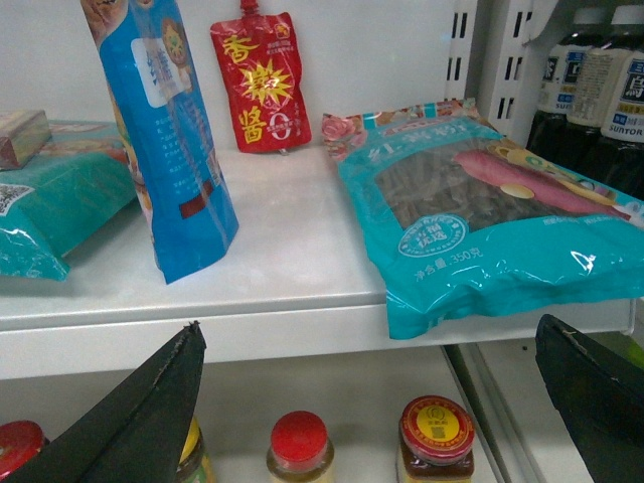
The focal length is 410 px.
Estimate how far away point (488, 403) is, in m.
0.54
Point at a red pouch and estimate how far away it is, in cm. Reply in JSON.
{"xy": [260, 86], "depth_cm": 47.5}
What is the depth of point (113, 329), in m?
0.24
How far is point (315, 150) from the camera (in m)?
0.51
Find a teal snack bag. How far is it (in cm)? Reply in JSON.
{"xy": [483, 221], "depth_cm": 24.6}
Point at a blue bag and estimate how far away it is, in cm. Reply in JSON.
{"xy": [165, 131], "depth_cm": 22.1}
